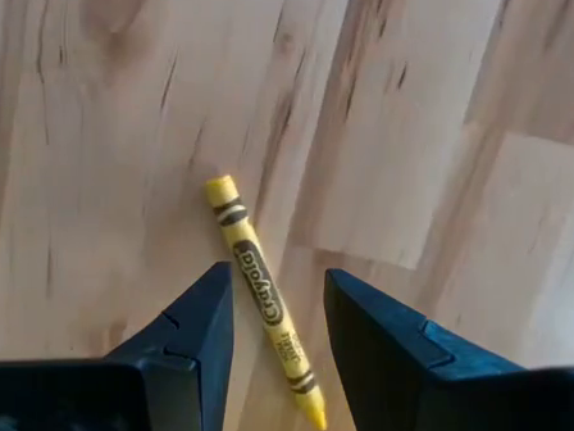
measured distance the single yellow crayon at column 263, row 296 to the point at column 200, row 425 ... 3 inches
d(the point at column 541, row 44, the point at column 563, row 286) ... 3 inches
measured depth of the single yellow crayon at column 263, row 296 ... 5 inches
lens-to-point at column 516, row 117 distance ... 5 inches
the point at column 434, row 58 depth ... 5 inches
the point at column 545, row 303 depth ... 6 inches
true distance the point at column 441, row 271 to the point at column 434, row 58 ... 3 inches
